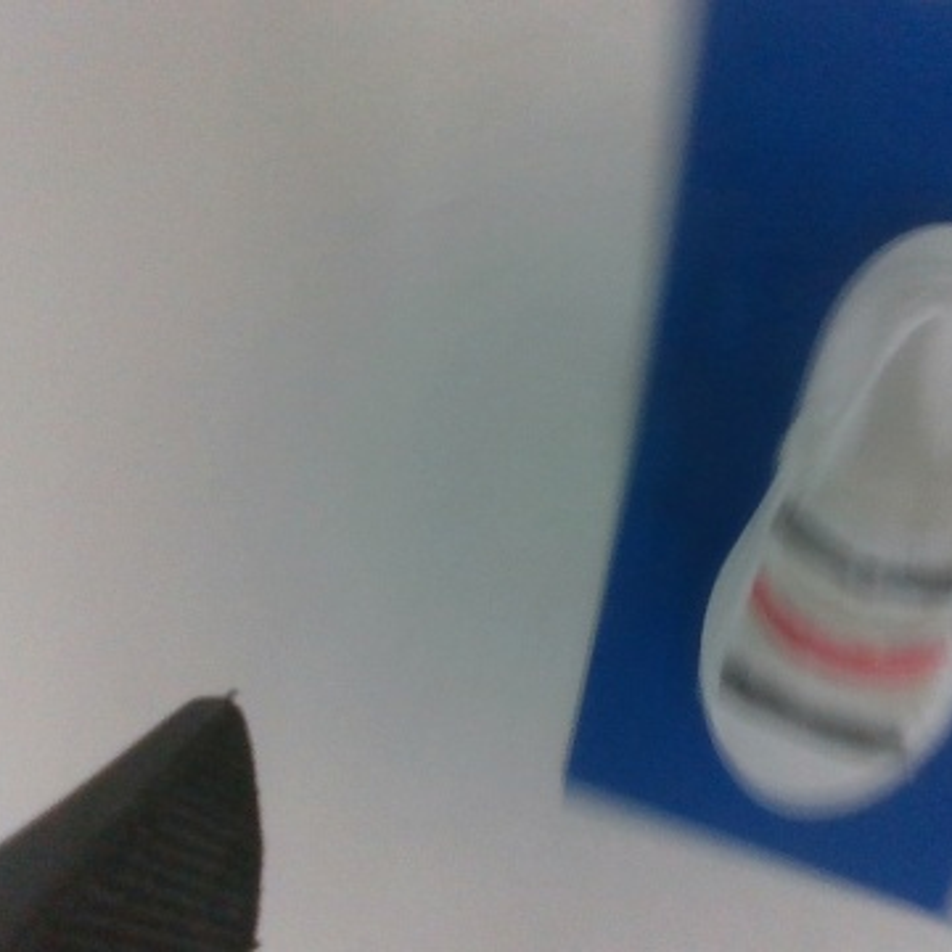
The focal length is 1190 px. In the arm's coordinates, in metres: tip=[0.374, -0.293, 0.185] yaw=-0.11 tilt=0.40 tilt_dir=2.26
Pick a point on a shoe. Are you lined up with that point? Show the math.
Shoe: pixel (821, 662)
Spot straight below the gripper: (804, 537)
Gap right in the picture ≈ 0.004 m
Gap up in the picture ≈ -0.027 m
Picture right, in the arm's axes = (cos(yaw), sin(yaw)) = (cos(-0.11), sin(-0.11)) = (0.994, -0.110)
Picture up, in the arm's axes = (-sin(yaw), cos(yaw)) = (0.110, 0.994)
Move = gap right × picture right + gap up × picture up = 0.004 × (0.994, -0.110) + (-0.027) × (0.110, 0.994) = (0.001, -0.027) m
Target = tip + move = (0.374, -0.293) + (0.001, -0.027) = (0.375, -0.320) m
Distance to move = √(0.001² + (-0.027)²) = 0.027 m
Lined up (within 0.02 m)? 0.027 ≥ 0.02, so no
